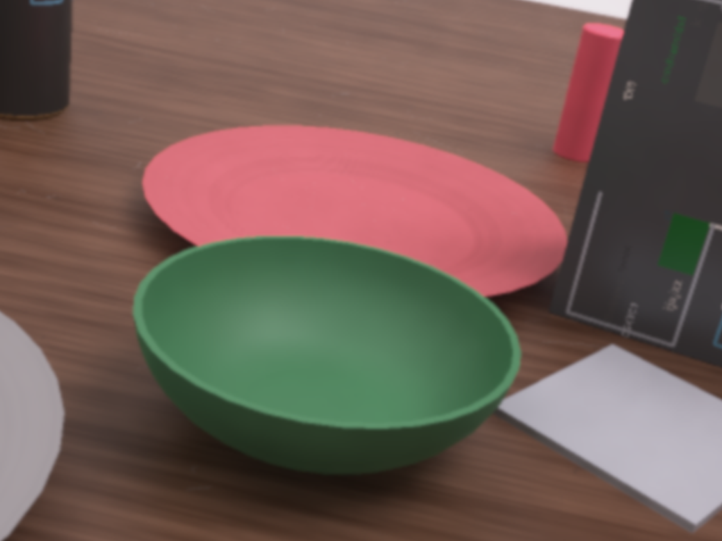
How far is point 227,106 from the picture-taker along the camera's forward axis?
761 millimetres

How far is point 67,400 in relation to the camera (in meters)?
0.416

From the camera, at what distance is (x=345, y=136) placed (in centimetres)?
69.7

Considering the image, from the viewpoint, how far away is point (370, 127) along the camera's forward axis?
0.768 m

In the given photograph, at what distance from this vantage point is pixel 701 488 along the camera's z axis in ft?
1.381

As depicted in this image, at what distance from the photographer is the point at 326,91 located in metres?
0.827

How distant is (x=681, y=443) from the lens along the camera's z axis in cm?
44.8

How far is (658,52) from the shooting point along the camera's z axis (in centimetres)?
48.5

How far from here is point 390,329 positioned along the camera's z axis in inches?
18.54
